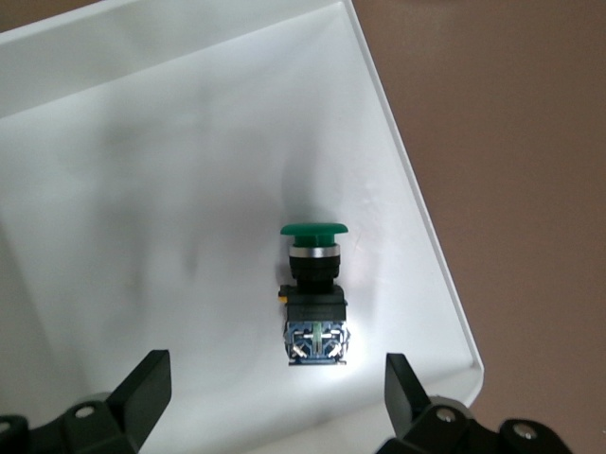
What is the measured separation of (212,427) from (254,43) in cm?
24.0

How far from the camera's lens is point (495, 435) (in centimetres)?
10.2

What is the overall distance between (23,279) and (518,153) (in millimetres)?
338

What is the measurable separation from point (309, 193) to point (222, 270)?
0.072 m

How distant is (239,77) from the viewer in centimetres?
23.0

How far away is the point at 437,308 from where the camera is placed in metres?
0.233

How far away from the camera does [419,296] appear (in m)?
0.232

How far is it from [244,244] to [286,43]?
13.0cm

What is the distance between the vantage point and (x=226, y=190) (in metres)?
0.229

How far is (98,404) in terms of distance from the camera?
112 mm

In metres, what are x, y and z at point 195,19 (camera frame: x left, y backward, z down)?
(0.062, -0.205, -0.118)

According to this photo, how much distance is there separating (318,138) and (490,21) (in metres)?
0.154

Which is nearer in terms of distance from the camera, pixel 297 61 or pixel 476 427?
pixel 476 427

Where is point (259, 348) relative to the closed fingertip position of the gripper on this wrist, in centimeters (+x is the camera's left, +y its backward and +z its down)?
(1.7, -6.2, 1.4)

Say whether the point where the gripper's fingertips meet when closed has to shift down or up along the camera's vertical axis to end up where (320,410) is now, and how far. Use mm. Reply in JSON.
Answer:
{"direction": "down", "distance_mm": 54}

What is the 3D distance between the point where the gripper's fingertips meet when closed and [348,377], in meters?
0.081

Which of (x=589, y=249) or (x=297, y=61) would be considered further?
(x=589, y=249)

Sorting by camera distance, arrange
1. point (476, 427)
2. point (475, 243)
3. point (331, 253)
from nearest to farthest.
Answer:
point (476, 427), point (331, 253), point (475, 243)

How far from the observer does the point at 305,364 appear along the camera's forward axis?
7.91 inches

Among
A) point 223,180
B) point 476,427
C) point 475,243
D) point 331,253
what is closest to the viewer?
point 476,427

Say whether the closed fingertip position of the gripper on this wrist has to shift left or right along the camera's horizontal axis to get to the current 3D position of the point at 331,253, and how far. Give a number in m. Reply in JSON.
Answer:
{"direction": "right", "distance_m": 0.026}

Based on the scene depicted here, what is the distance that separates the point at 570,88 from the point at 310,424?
293mm

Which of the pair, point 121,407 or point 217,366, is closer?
point 121,407

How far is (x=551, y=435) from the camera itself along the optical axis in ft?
0.311

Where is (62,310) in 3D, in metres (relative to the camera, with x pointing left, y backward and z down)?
(0.149, -0.223, 0.051)

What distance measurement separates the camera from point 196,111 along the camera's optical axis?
0.229m

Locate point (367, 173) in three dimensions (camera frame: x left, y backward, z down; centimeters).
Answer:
(-4.0, -23.3, -3.5)
